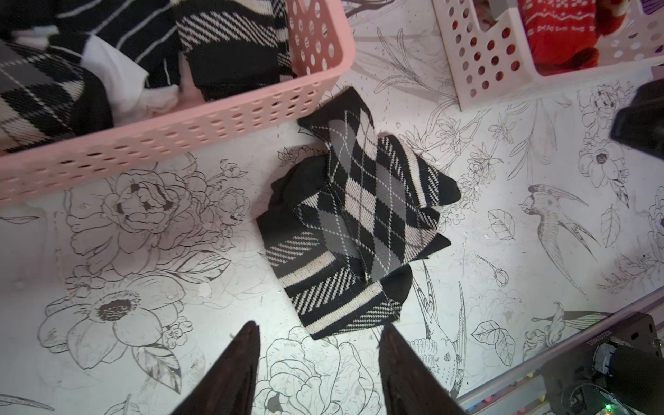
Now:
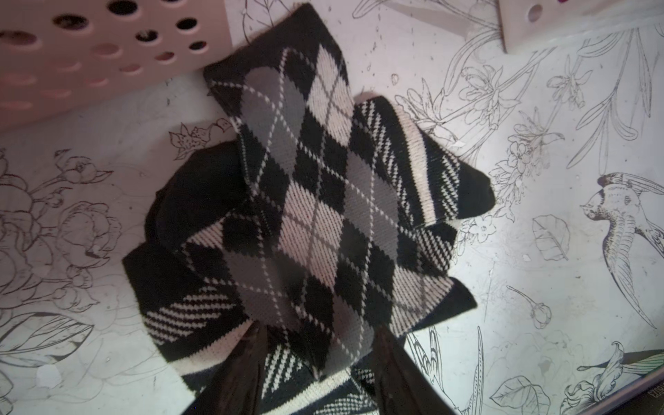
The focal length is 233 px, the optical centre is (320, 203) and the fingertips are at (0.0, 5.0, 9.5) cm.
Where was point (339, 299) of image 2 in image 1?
[376, 239]
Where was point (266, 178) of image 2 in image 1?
[337, 174]
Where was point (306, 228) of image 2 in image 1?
[357, 201]
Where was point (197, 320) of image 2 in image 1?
[299, 250]
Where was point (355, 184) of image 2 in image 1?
[381, 180]
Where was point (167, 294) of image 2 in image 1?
[283, 236]
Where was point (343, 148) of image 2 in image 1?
[373, 161]
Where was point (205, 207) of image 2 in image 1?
[309, 186]
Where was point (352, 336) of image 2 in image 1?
[385, 258]
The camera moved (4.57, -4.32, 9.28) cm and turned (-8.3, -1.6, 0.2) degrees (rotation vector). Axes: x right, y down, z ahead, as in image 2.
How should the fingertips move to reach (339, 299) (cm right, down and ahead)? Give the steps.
Same point in image 1: (376, 239)
Lens distortion: small
Corrected for the turn = (376, 239) rotated by (8.3, 1.6, -0.2) degrees = (382, 205)
Parallax in y = 205 - 299 = -94 px
Pixels from centre = 205 - 203 = 2 px
Depth = (focal length × move down - pixels from centre × move ahead) / parallax = (233 × (-4.32) - 2 × 9.28) / (-94) = (-1006.56 - 18.56) / (-94) = -1025.12 / (-94) = 10.9 cm
Right of the camera ≈ 0.9 cm
Down from the camera ≈ 4.3 cm
Offset = (right, down, depth) - fingertips = (0.9, 4.3, 10.9) - (0.0, 5.0, 9.5) = (0.9, -0.7, 1.4) cm
Would the fingertips close on that exact spot? no
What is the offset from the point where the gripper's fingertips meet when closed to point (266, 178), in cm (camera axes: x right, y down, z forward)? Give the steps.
Same point in image 1: (337, 174)
Lens distortion: small
Corrected for the turn = (337, 174) rotated by (8.3, 1.6, -0.2) degrees = (344, 139)
Parallax in x = 344 - 266 = 78 px
Pixels from centre = 344 - 320 = 24 px
Depth = (focal length × move right - pixels from centre × move ahead) / parallax = (233 × 4.57 - 24 × 9.28) / 78 = (1064.81 - 222.72) / 78 = 842.09 / 78 = 10.8 cm
Right of the camera = (x - centre x) × depth / focal length = (266 - 320) × 10.8 / 233 = -2.5 cm
Down from the camera = (y - centre y) × depth / focal length = (178 - 203) × 10.8 / 233 = -1.2 cm
Offset = (right, down, depth) - fingertips = (-2.5, -1.2, 10.8) - (0.0, 5.0, 9.5) = (-2.5, -6.2, 1.3) cm
Would the fingertips close on that exact spot? no
